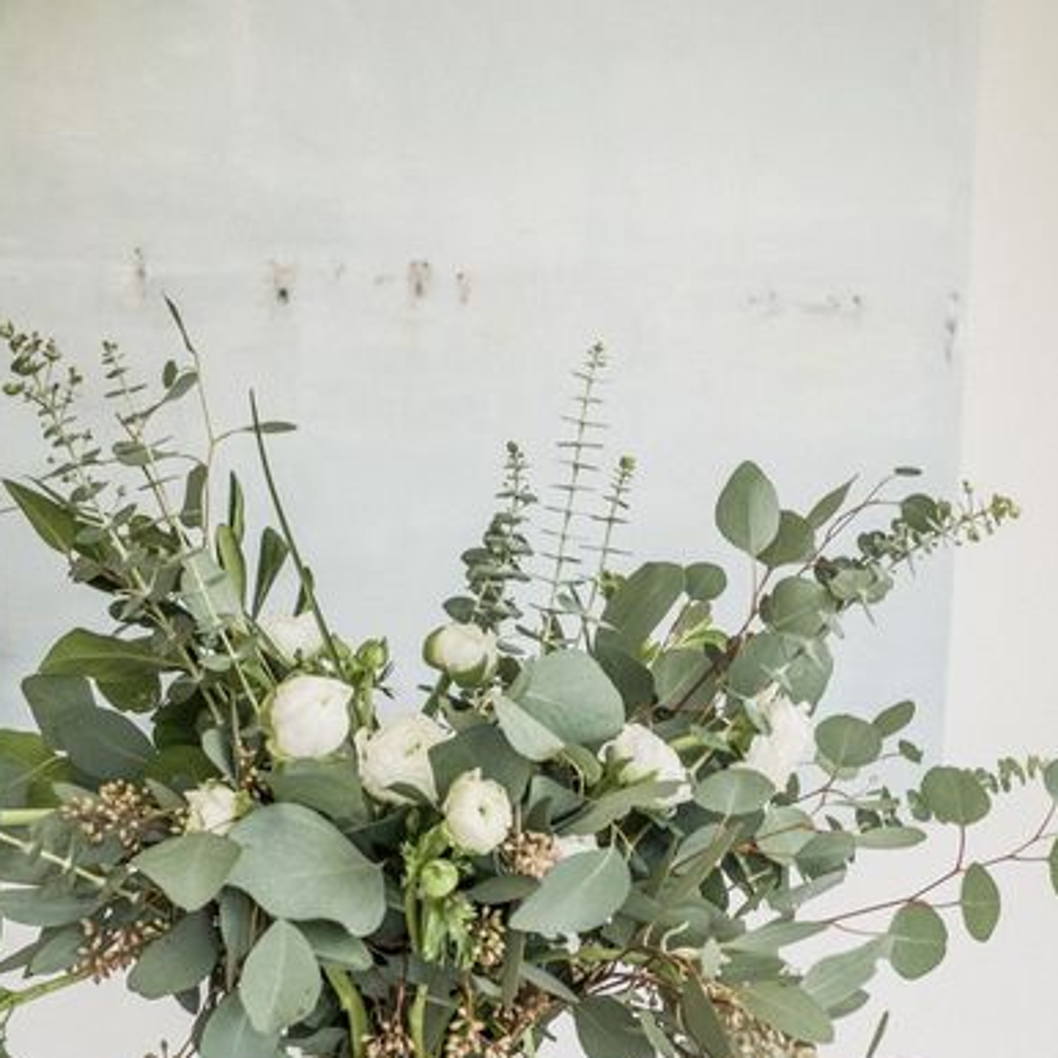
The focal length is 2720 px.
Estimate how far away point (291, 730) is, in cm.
109.9
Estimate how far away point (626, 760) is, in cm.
112.8
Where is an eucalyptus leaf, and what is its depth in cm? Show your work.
Location: (308, 870)
Opposite edges: (234, 829), (382, 914)
Apparent span = sqrt((382 - 234)**2 + (914 - 829)**2) = 171 px
Actual span ~ 6.8 cm
Depth = focal length * actual span / apparent span = 2720 * 6.8 / 171 = 108.2 cm
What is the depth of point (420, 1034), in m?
1.163
